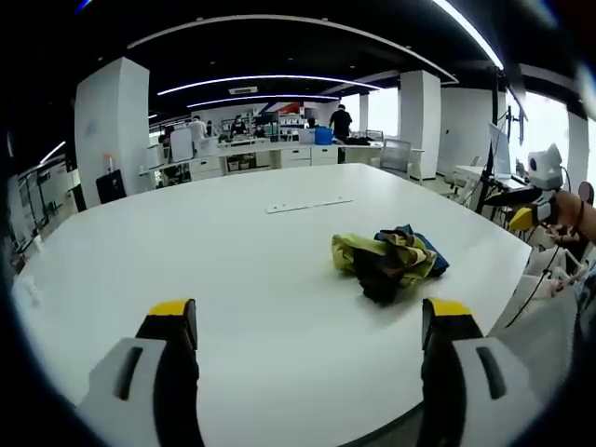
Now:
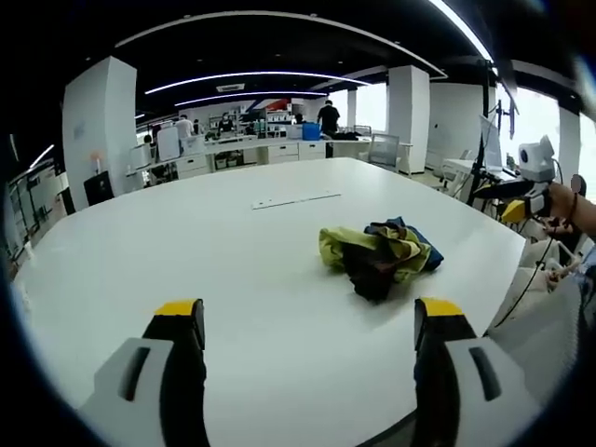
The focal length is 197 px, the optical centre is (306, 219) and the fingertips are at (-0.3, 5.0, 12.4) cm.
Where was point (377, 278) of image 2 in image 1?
[384, 282]
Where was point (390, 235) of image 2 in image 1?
[398, 242]
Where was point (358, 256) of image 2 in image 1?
[368, 261]
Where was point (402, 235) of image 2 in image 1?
[410, 242]
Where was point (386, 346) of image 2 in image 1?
[391, 348]
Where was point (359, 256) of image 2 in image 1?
[369, 261]
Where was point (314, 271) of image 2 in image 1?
[325, 275]
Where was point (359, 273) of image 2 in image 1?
[368, 277]
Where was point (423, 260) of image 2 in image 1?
[428, 266]
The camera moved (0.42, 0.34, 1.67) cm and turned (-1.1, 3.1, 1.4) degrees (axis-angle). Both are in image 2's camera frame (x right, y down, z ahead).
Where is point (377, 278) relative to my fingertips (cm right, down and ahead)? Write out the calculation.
Match in image 1: (384, 282)
Lens distortion: small
Corrected for the turn = (384, 282) rotated by (1.1, -3.1, -1.4) degrees = (373, 275)
Parallax in x = 373 - 377 = -4 px, too small to triangulate
Depth by eye ≈ 25.6 cm
Right of the camera ≈ 9.9 cm
Down from the camera ≈ 8.3 cm
From the fingertips = (right, down, depth) - fingertips = (9.9, 8.3, 25.6) - (-0.3, 5.0, 12.4) = (10.2, 3.3, 13.2) cm
Is that point where the fingertips would close? no
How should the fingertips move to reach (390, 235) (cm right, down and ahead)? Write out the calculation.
Match in image 1: (398, 242)
Lens distortion: small
Corrected for the turn = (398, 242) rotated by (1.1, -3.1, -1.4) degrees = (386, 236)
Parallax in x = 386 - 390 = -4 px, too small to triangulate
Depth by eye ≈ 28.7 cm
Right of the camera ≈ 13.0 cm
Down from the camera ≈ 2.5 cm
From the fingertips = (right, down, depth) - fingertips = (13.0, 2.5, 28.7) - (-0.3, 5.0, 12.4) = (13.3, -2.5, 16.3) cm
Is that point where the fingertips would close? no
